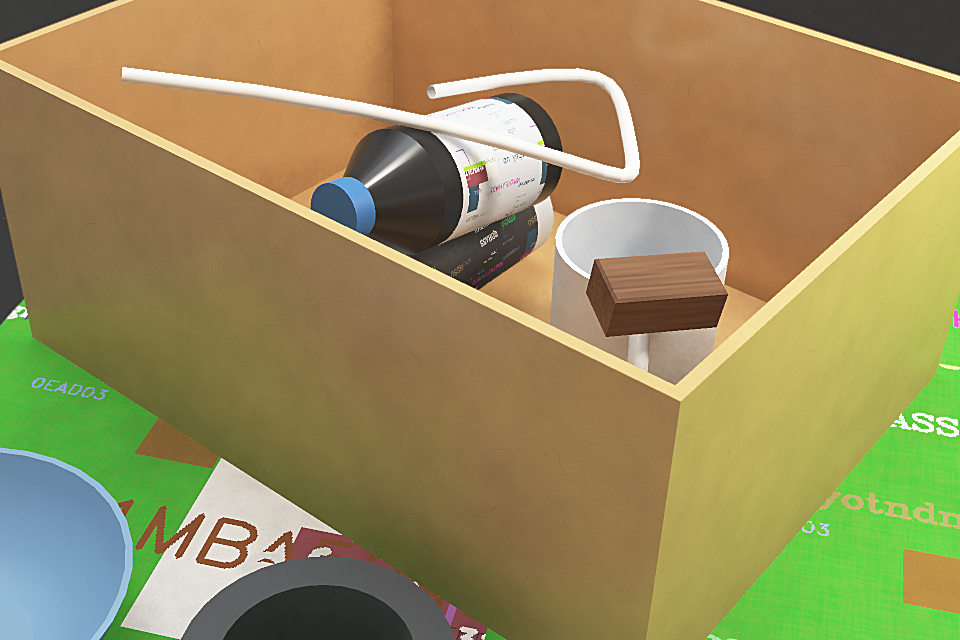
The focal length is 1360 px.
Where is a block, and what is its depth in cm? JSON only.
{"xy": [655, 293], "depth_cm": 61.4}
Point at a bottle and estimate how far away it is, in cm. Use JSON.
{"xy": [442, 176], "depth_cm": 65.2}
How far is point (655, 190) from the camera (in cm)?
80.6
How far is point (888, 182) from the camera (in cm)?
70.4
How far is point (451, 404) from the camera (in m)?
0.536
